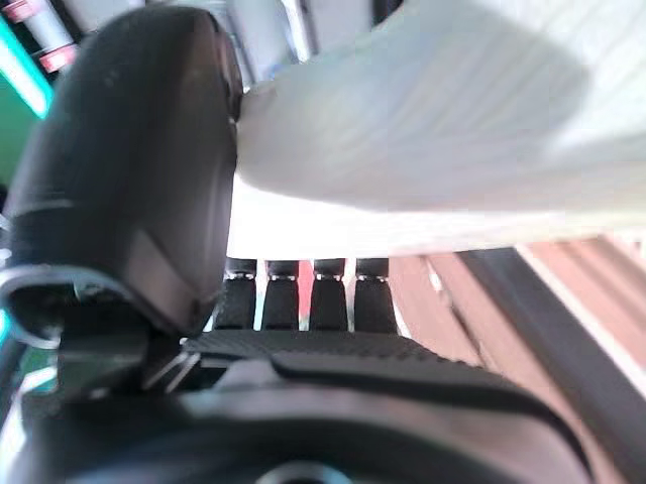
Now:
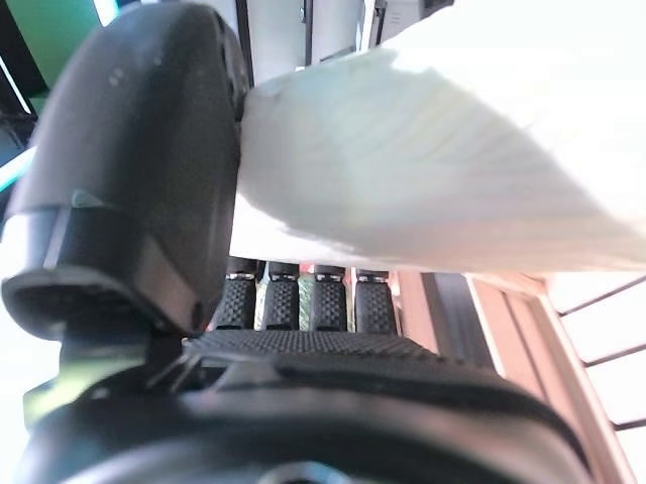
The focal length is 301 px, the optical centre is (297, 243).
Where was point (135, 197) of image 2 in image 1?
on the gripper
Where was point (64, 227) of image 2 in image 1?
moved
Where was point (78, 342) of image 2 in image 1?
on the gripper
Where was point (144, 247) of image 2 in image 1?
on the gripper
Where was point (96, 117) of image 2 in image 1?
moved
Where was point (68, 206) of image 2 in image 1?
moved
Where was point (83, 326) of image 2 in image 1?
on the gripper
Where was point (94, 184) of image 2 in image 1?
moved
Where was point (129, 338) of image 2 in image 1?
on the gripper
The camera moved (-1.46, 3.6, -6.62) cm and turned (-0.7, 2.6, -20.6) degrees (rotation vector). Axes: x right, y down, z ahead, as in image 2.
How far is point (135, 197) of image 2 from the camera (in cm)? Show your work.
In image 1: it moves with the camera, so can't triangulate
Estimated depth ≈ 5.0 cm
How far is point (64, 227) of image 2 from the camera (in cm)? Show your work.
In image 1: it moved, so can't triangulate
Estimated depth ≈ 4.6 cm
